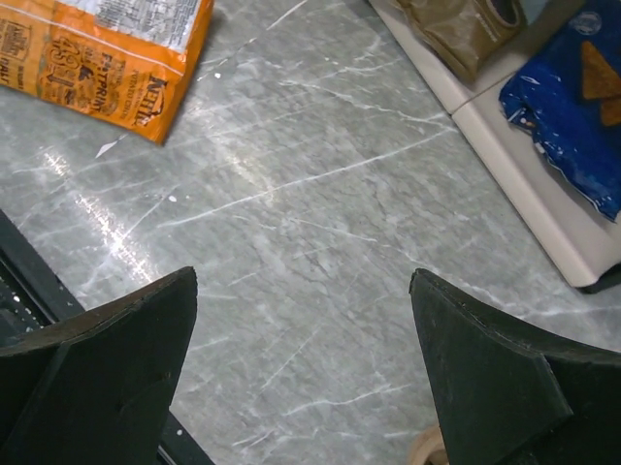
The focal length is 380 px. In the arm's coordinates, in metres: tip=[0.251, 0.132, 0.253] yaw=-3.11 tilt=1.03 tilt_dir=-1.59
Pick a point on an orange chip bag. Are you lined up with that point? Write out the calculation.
Orange chip bag: pixel (113, 60)
Going straight down, the gripper lands at: (295, 283)
Offset right in the image ≈ -0.184 m
Offset up in the image ≈ 0.218 m
Image right, in the arm's axes = (cos(yaw), sin(yaw)) = (cos(-3.11), sin(-3.11)) = (-1.000, -0.032)
Image up, in the arm's axes = (-sin(yaw), cos(yaw)) = (0.032, -1.000)
Move = offset right × image right + offset up × image up = -0.184 × (-1.000, -0.032) + 0.218 × (0.032, -1.000) = (0.191, -0.212) m
Target = tip + move = (0.251, 0.132) + (0.191, -0.212) = (0.442, -0.080) m
Distance to move = √(0.191² + (-0.212)²) = 0.285 m
Lined up (within 0.02 m)? 0.285 ≥ 0.02, so no
